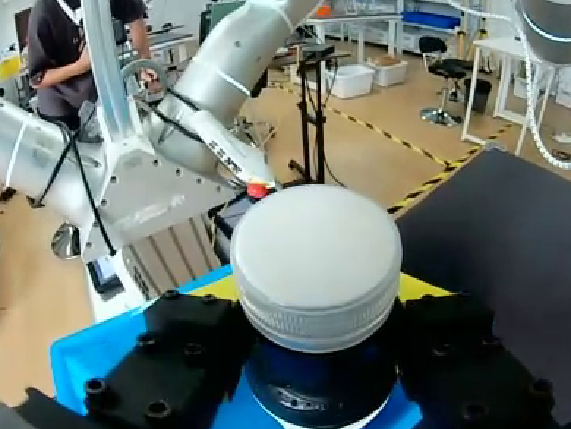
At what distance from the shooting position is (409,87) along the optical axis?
2.73 m

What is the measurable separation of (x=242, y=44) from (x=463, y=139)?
6.474 feet

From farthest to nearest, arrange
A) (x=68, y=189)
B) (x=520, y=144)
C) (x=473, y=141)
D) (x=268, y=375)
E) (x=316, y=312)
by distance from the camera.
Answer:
1. (x=473, y=141)
2. (x=520, y=144)
3. (x=68, y=189)
4. (x=268, y=375)
5. (x=316, y=312)

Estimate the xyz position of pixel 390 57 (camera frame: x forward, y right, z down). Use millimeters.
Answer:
(2847, 1089, -1652)

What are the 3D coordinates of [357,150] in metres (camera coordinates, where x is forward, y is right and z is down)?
(1.915, 0.462, -0.410)

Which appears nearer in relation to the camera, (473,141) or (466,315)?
(466,315)

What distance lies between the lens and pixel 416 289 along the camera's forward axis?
98mm

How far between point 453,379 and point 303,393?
0.05 metres

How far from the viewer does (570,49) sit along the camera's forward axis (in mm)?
194

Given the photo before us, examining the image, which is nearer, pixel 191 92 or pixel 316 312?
pixel 316 312

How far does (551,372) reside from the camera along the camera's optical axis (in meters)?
0.17

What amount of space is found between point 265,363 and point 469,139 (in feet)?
7.48

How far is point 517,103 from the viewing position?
90.48 inches

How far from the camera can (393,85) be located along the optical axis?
2.79 meters

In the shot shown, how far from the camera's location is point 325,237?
7.7 centimetres

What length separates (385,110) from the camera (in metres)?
2.35

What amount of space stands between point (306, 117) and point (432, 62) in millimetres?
1624

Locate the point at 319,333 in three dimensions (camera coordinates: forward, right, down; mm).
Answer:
(71, 7, 29)

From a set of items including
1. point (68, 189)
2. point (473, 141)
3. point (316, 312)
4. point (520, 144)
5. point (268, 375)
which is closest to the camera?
point (316, 312)

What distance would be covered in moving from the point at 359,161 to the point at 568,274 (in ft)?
5.35

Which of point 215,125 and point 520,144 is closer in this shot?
point 215,125

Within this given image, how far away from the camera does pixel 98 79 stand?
0.33 metres

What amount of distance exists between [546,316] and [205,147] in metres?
0.50
